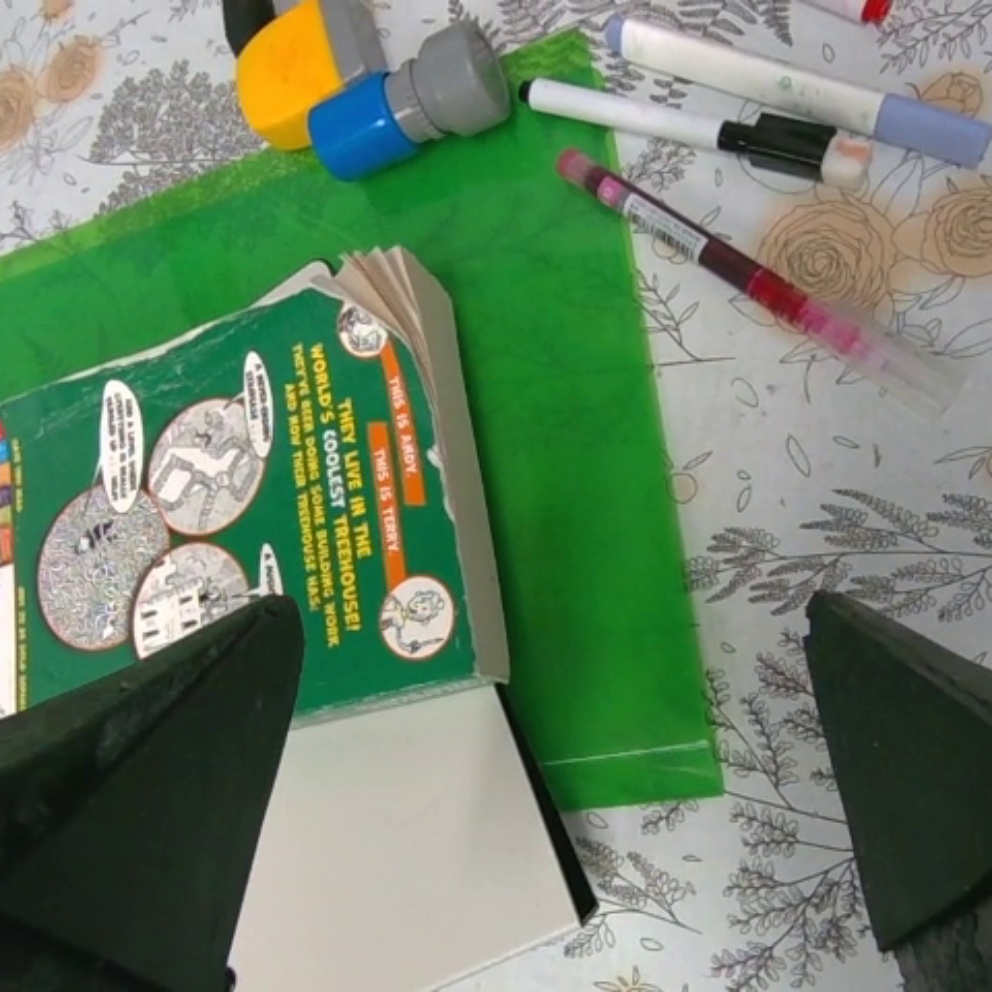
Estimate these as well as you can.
Looking at the image, is the book seen at 246,463 situated on the gripper's left or right?
=> left
State whether the yellow block seen at 288,77 appears left or right of the gripper.
=> left
Measure how far the green sheet seen at 166,263 is from the gripper's fingertips. [mm] Digits only.
=> 276
Along the direction of approach, how far does the yellow block seen at 288,77 lie ahead of the tips in mm? Digits only.
=> 235
Would moving the gripper 200 mm in its pointing direction leave it still before the book seen at 246,463? True or false?
=> false
